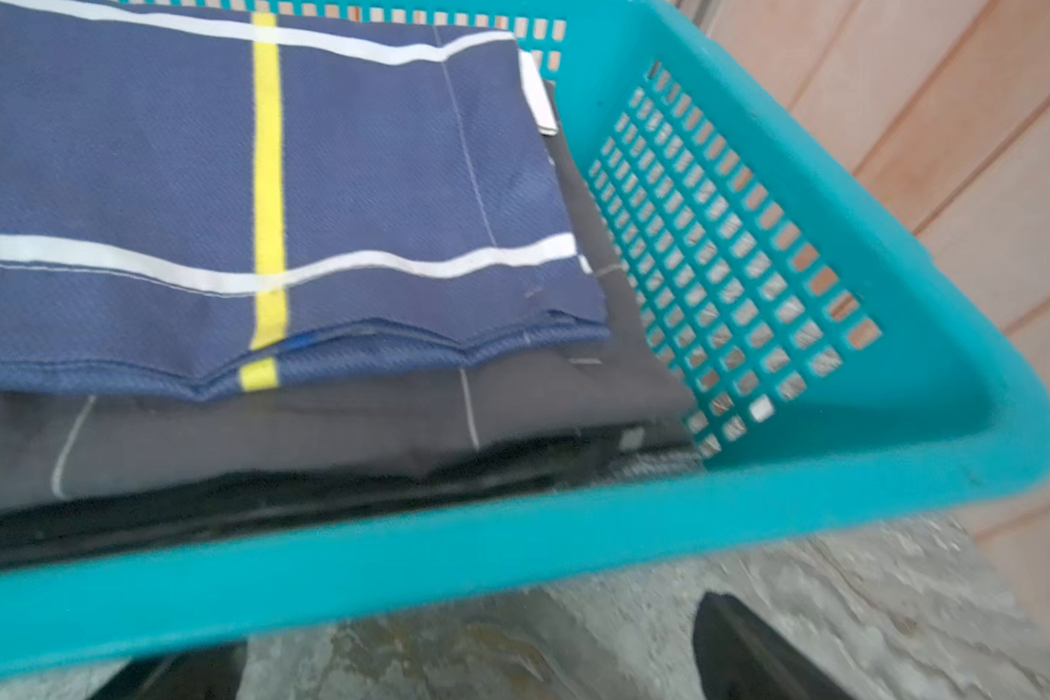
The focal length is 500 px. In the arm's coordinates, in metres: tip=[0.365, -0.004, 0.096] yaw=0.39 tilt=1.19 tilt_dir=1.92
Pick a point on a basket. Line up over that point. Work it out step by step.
Basket: at (407, 560)
Where the gripper would land: (484, 623)
Gap right in the picture ≈ -0.015 m
Gap up in the picture ≈ 0.004 m
Picture right, in the arm's axes = (cos(yaw), sin(yaw)) = (cos(0.39), sin(0.39)) = (0.925, 0.380)
Picture up, in the arm's axes = (-sin(yaw), cos(yaw)) = (-0.380, 0.925)
Move = gap right * picture right + gap up * picture up = -0.015 * (0.925, 0.380) + 0.004 * (-0.380, 0.925) = (-0.015, -0.002) m
New position = tip + move = (0.365, -0.004) + (-0.015, -0.002) = (0.350, -0.006) m
Length of the move = sqrt((-0.015)^2 + (-0.002)^2) = 0.015 m
Lined up before the move (within 0.02 m)? 0.015 < 0.02, so yes
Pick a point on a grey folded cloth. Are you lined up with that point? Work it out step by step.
Grey folded cloth: at (328, 430)
Where the gripper would land: (484, 623)
Gap right in the picture ≈ -0.042 m
Gap up in the picture ≈ 0.048 m
Picture right, in the arm's axes = (cos(yaw), sin(yaw)) = (cos(0.39), sin(0.39)) = (0.925, 0.380)
Picture up, in the arm's axes = (-sin(yaw), cos(yaw)) = (-0.380, 0.925)
Move = gap right * picture right + gap up * picture up = -0.042 * (0.925, 0.380) + 0.048 * (-0.380, 0.925) = (-0.057, 0.028) m
New position = tip + move = (0.365, -0.004) + (-0.057, 0.028) = (0.308, 0.024) m
Length of the move = sqrt((-0.057)^2 + 0.028^2) = 0.064 m
Lined up (within 0.02 m)? 0.064 >= 0.02, so no
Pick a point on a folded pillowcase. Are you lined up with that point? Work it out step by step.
Folded pillowcase: at (191, 191)
Where the gripper would land: (484, 623)
Gap right in the picture ≈ -0.096 m
Gap up in the picture ≈ 0.113 m
Picture right, in the arm's axes = (cos(yaw), sin(yaw)) = (cos(0.39), sin(0.39)) = (0.925, 0.380)
Picture up, in the arm's axes = (-sin(yaw), cos(yaw)) = (-0.380, 0.925)
Move = gap right * picture right + gap up * picture up = -0.096 * (0.925, 0.380) + 0.113 * (-0.380, 0.925) = (-0.132, 0.068) m
New position = tip + move = (0.365, -0.004) + (-0.132, 0.068) = (0.233, 0.064) m
Length of the move = sqrt((-0.132)^2 + 0.068^2) = 0.148 m
Lined up (within 0.02 m)? 0.148 >= 0.02, so no
